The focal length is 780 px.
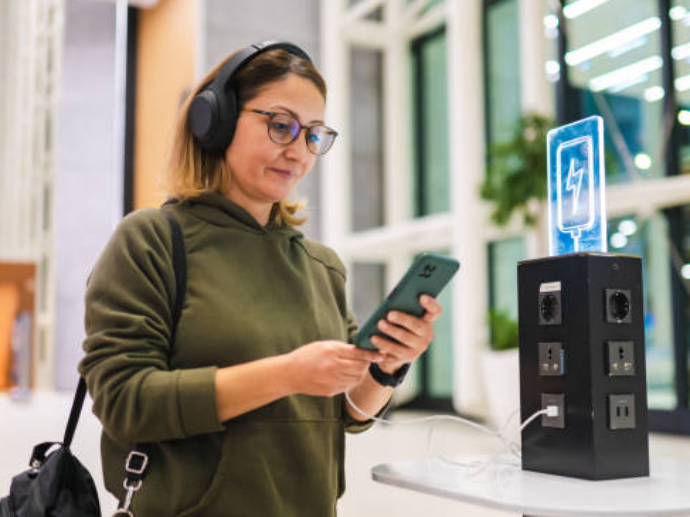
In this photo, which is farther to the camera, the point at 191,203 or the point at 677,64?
the point at 677,64

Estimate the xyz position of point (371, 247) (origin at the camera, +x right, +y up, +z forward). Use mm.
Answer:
(282, 118, 8184)

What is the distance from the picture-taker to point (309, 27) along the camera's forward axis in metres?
8.90

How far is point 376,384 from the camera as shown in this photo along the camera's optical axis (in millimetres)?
1277

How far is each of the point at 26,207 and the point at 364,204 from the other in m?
5.71

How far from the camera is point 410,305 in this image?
1.03m

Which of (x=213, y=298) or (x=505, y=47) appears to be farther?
(x=505, y=47)

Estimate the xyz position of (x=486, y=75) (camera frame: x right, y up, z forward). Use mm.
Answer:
(1360, 1754, 7505)

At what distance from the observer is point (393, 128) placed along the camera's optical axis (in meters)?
8.80

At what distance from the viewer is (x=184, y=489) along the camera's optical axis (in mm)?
1066

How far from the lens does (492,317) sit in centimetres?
536

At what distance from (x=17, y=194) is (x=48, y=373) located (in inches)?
110

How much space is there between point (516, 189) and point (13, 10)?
9.01 metres

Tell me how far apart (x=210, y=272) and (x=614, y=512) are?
628 mm

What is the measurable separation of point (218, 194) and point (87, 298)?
0.25m

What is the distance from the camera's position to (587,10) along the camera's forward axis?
6.39m

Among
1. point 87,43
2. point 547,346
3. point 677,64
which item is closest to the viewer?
point 547,346

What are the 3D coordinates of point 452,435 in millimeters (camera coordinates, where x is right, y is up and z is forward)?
(806, -1326, 5844)

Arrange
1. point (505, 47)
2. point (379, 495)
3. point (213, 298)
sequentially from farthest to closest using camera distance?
1. point (505, 47)
2. point (379, 495)
3. point (213, 298)

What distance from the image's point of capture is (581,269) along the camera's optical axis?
1281 mm

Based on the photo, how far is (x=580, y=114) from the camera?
637cm

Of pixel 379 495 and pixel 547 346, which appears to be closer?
pixel 547 346

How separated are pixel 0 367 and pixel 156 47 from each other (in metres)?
6.43
